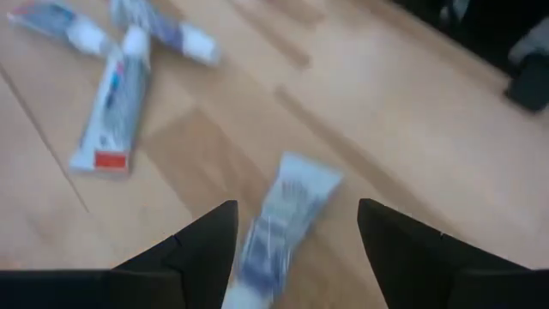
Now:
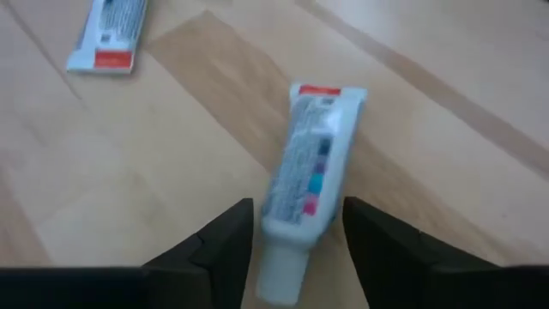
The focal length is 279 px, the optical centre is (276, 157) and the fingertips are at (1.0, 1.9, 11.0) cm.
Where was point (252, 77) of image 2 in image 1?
[232, 178]
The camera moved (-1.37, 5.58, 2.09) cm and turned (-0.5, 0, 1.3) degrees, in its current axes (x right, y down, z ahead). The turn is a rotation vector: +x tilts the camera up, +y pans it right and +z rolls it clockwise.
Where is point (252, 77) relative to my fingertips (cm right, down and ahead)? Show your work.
In image 1: (232, 178)
Lens distortion: small
Corrected for the turn = (232, 178) rotated by (0.5, 0, -1.3) degrees = (232, 177)
Shift in y = 177 - 77 = 100 px
Pixels from centre = 177 - 157 = 20 px
Depth = (focal length * move down - pixels from centre * move ahead) / shift = (279 * 5.58 - 20 * 2.09) / 100 = (1556.82 - 41.8) / 100 = 1515.02 / 100 = 15.2 cm
Right of the camera = (x - centre x) * depth / focal length = (252 - 276) * 15.2 / 279 = -1.3 cm
Down from the camera = (y - centre y) * depth / focal length = (77 - 157) * 15.2 / 279 = -4.4 cm
Offset = (right, down, depth) - fingertips = (-1.3, -4.4, 15.2) - (1.0, 1.9, 11.0) = (-2.3, -6.3, 4.2) cm
Is that point where the fingertips would close? no
